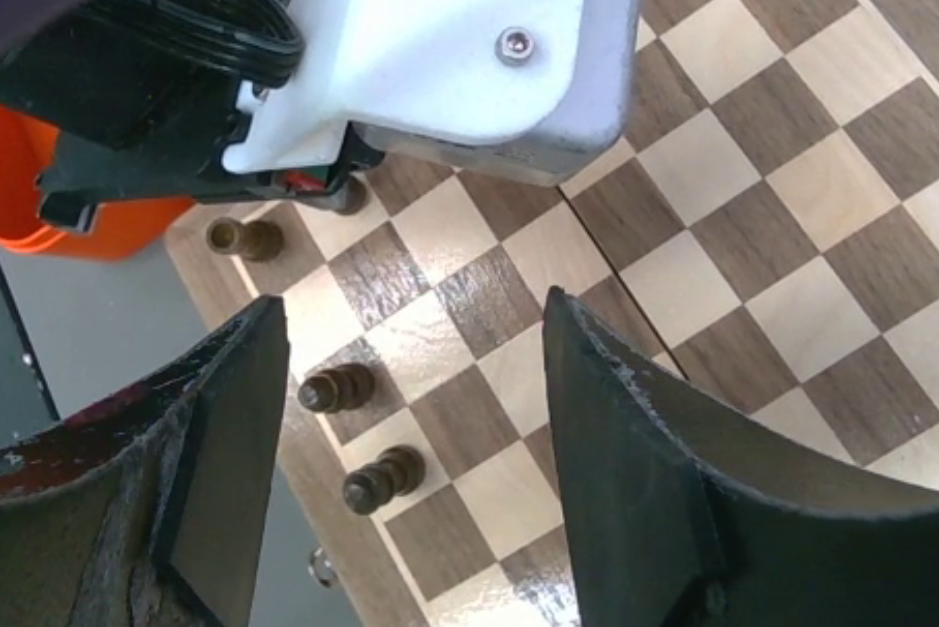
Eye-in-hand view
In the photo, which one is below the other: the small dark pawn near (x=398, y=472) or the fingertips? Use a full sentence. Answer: The small dark pawn near (x=398, y=472) appears below the fingertips in the photo.
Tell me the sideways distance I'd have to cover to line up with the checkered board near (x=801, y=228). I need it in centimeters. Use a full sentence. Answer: The left/right gap between the gripper fingers and the checkered board near (x=801, y=228) measures 12.5 centimeters to the right.
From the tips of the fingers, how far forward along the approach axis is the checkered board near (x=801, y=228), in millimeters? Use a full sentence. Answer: In the pointing direction, the distance still to close between the jaws and the checkered board near (x=801, y=228) is 85 millimeters.
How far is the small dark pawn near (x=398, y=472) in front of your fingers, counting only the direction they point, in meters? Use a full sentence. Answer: Projected onto the approach axis, the distance from the fingertips to the small dark pawn near (x=398, y=472) comes to 0.026 meters.
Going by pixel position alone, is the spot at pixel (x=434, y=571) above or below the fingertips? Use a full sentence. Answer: The spot at pixel (x=434, y=571) appears below the fingertips in the photo.
